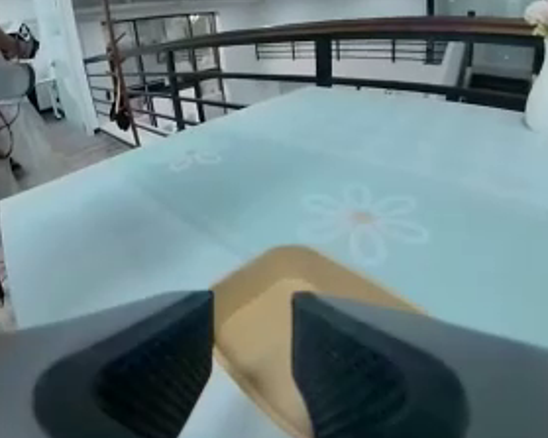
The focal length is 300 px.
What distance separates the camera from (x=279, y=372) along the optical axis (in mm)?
213

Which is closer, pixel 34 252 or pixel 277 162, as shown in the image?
pixel 34 252

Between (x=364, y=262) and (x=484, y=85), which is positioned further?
(x=484, y=85)

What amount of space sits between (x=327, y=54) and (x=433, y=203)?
920mm

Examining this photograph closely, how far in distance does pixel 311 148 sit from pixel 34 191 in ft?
1.791

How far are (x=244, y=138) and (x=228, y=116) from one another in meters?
0.188

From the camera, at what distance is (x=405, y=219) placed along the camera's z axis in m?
0.352

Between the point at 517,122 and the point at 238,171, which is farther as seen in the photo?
the point at 517,122

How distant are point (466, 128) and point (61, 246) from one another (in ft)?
2.525

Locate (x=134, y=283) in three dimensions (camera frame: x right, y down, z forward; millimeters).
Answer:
(-143, 72, 297)

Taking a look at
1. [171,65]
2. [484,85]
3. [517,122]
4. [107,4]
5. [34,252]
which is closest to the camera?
[34,252]

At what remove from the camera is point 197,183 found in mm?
466

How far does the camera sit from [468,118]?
2.033ft

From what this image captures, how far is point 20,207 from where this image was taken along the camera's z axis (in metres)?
0.428

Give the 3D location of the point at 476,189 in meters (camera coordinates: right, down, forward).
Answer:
(0.289, -0.030, 0.384)

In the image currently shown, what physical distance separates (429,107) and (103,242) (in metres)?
0.806

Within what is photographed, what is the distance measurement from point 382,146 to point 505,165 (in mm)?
219

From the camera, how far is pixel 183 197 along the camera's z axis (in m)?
0.436

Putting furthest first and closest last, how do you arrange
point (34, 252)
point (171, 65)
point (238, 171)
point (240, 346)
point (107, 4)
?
point (171, 65), point (107, 4), point (238, 171), point (34, 252), point (240, 346)

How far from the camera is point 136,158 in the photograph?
576 millimetres

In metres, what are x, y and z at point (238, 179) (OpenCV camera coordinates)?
(-0.056, -0.062, 0.470)

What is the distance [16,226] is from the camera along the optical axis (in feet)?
1.245

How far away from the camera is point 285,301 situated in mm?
266
